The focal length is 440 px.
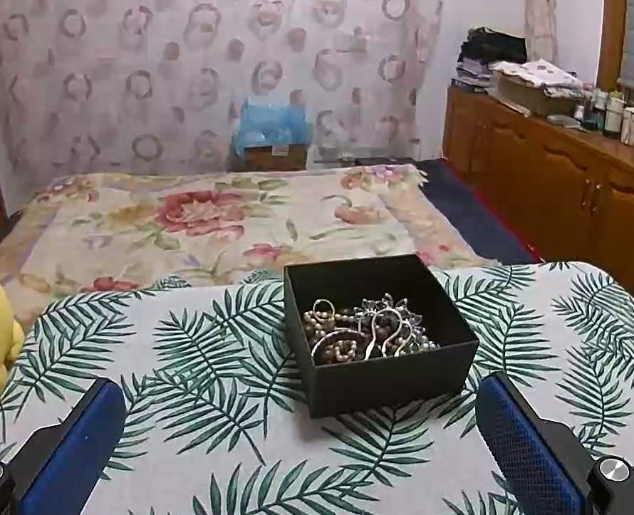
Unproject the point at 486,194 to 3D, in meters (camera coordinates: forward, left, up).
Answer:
(2.042, -0.841, 0.312)

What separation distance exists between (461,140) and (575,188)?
0.874m

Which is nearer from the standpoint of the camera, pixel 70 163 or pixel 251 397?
pixel 251 397

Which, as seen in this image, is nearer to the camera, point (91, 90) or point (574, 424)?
point (574, 424)

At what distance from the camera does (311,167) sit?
2292 millimetres

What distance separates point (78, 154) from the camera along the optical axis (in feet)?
6.406

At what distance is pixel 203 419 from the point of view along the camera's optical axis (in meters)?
0.306

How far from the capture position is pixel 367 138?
226.2 cm

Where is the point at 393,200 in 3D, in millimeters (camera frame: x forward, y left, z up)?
(1383, -245, 182)

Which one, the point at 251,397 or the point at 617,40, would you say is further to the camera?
the point at 617,40

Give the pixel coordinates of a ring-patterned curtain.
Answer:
[209,21]

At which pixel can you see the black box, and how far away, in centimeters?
(377,333), 36.4 centimeters

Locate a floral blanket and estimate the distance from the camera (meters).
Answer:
(224, 216), 1.234 meters

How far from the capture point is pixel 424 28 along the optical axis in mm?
2033

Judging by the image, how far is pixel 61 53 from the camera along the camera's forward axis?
5.514 feet

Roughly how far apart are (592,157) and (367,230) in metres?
0.939

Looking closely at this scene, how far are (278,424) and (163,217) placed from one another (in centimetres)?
102.4

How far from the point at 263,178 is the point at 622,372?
4.207 feet

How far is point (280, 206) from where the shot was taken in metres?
1.314

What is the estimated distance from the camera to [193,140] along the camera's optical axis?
2087 millimetres
